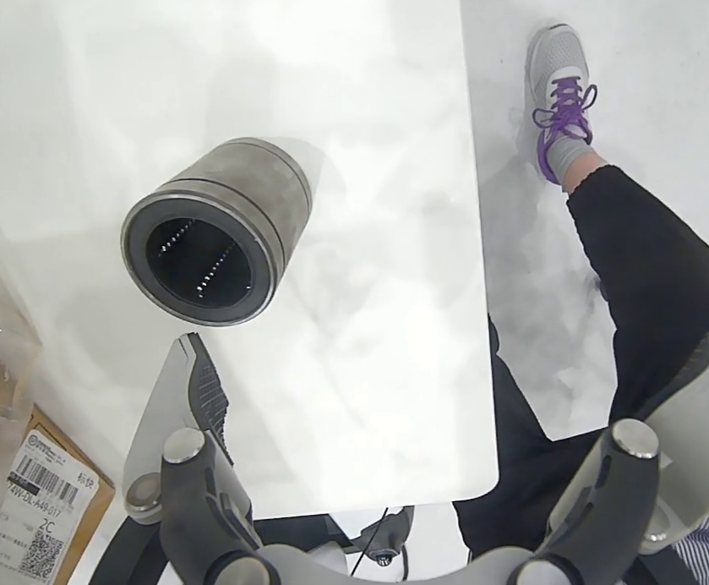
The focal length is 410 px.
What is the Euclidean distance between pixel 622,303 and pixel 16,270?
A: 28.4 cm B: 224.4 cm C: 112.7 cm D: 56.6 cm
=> D
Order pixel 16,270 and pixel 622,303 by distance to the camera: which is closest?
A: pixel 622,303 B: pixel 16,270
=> B
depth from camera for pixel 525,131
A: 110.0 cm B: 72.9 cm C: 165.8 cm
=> B
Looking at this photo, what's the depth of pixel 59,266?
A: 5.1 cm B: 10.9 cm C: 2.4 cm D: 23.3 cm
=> D
